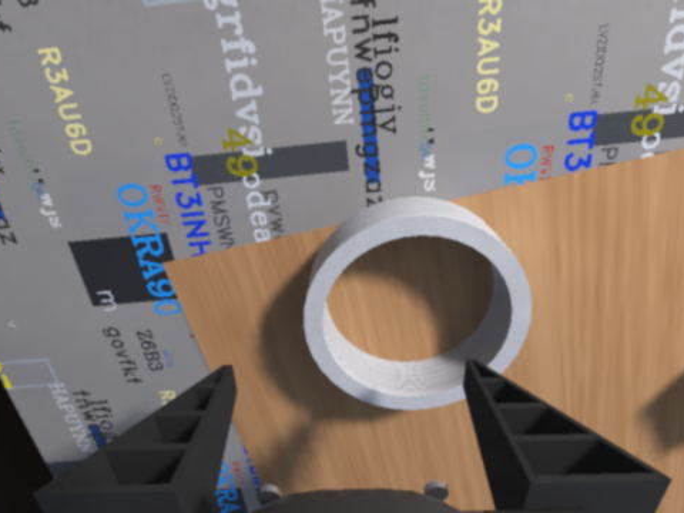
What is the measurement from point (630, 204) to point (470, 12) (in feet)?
0.333

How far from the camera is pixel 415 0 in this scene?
149 mm

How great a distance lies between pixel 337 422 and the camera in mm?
227

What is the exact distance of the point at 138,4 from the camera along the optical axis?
0.493 ft

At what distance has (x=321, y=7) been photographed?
0.492 ft

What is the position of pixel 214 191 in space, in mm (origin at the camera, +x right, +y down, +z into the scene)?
(-52, -26, 177)

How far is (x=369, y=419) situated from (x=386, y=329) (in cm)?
5.6

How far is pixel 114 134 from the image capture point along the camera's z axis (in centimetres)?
16.8

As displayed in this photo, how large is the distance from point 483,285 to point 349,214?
0.069 m

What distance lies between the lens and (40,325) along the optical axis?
20.5cm

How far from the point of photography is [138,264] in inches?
7.53

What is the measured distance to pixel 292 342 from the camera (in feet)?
0.678

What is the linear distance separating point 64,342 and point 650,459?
1.027ft

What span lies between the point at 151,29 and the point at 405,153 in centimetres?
10.2

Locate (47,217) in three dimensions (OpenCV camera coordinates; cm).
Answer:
(-12.4, -1.6, 18.3)

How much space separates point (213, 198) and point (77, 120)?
5.7cm

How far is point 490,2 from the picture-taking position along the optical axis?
14.9 centimetres

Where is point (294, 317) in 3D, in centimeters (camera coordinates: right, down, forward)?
(-2.2, 2.8, 20.1)
